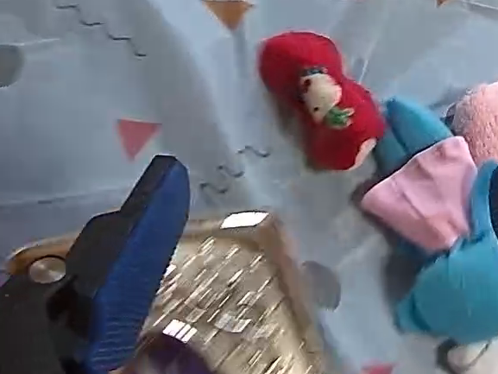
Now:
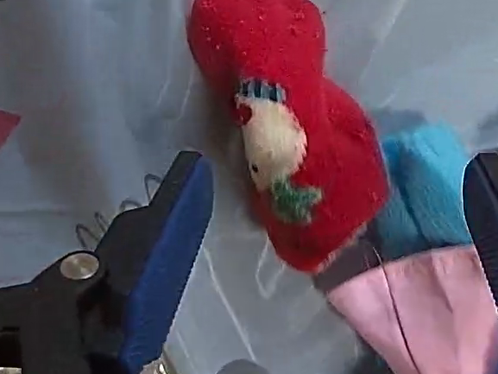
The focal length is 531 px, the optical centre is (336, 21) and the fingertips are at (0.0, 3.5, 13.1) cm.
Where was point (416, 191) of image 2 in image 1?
[400, 124]
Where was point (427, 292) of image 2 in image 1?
[419, 178]
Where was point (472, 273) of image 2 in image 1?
[440, 158]
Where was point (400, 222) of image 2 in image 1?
[394, 148]
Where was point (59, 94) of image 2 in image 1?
[188, 106]
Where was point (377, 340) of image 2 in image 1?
[397, 218]
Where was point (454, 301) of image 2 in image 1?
[435, 176]
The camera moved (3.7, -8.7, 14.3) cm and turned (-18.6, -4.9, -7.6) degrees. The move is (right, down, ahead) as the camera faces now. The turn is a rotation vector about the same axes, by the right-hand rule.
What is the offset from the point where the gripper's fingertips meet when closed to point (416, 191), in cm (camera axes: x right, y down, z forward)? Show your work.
Match in image 1: (400, 124)
Lens distortion: small
Corrected for the turn = (400, 124) rotated by (18.6, 4.9, 7.6) degrees = (443, -39)
Disparity in y = -39 - 191 = -230 px
Pixels from centre = -39 - 21 = -60 px
Depth = (focal length × move down - pixels from centre × move ahead) / disparity = (531 × (-8.7) - (-60) × 14.3) / (-230) = (-4619.7 - (-858)) / (-230) = -3761.7 / (-230) = 16.4 cm
Right of the camera ≈ 2.6 cm
Down from the camera ≈ 5.4 cm
From the fingertips = (right, down, depth) - fingertips = (2.6, 5.4, 16.4) - (0.0, 3.5, 13.1) = (2.6, 1.9, 3.3) cm
Between the fingers? no
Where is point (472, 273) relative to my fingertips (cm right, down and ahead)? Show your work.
Match in image 1: (440, 158)
Lens distortion: significant, but it mostly cancels in the depth
Corrected for the turn = (440, 158) rotated by (18.6, 4.9, 7.6) degrees = (476, -1)
Disparity in y = -1 - 273 = -274 px
Pixels from centre = -1 - 21 = -22 px
Depth = (focal length × move down - pixels from centre × move ahead) / disparity = (531 × (-8.7) - (-22) × 14.3) / (-274) = (-4619.7 - (-314.6)) / (-274) = -4305.1 / (-274) = 15.7 cm
Right of the camera ≈ 4.5 cm
Down from the camera ≈ 8.3 cm
From the fingertips = (right, down, depth) - fingertips = (4.5, 8.3, 15.7) - (0.0, 3.5, 13.1) = (4.5, 4.8, 2.6) cm
Between the fingers? no
